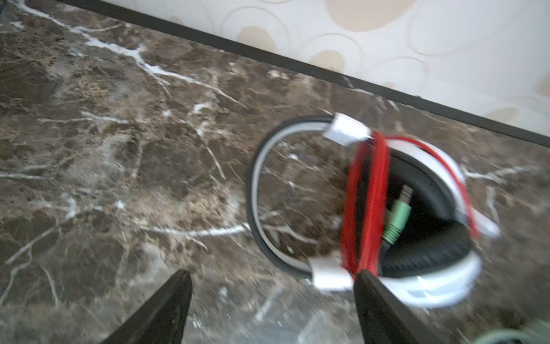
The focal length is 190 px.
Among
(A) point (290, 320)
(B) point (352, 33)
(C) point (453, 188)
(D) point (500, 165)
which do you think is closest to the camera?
(C) point (453, 188)

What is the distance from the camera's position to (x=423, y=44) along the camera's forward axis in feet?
0.821

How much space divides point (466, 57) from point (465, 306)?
1.020 feet

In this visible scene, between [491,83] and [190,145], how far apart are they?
0.441 m

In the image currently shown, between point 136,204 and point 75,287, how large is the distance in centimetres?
8.5

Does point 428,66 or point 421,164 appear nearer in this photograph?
point 421,164

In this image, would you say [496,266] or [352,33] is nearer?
[352,33]

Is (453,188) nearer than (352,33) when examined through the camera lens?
Yes

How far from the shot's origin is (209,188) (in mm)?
220

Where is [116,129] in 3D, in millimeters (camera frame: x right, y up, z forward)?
(-172, 44, 212)

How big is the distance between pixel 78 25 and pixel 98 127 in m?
0.121

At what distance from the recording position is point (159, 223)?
8.05 inches

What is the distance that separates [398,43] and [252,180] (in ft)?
0.839

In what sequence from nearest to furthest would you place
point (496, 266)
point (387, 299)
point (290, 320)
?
point (387, 299) < point (290, 320) < point (496, 266)

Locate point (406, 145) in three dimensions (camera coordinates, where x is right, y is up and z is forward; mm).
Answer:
(129, 24, 187)

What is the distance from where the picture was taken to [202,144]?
227mm

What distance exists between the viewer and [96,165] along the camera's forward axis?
0.664 ft

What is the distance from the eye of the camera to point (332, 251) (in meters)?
0.235

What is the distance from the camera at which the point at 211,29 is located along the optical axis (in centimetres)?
27.0

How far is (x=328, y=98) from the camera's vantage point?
27.1 cm

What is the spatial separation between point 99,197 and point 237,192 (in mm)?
139

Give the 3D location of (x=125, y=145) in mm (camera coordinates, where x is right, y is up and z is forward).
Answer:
(-162, 27, 211)

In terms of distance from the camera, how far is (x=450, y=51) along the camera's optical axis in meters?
0.254
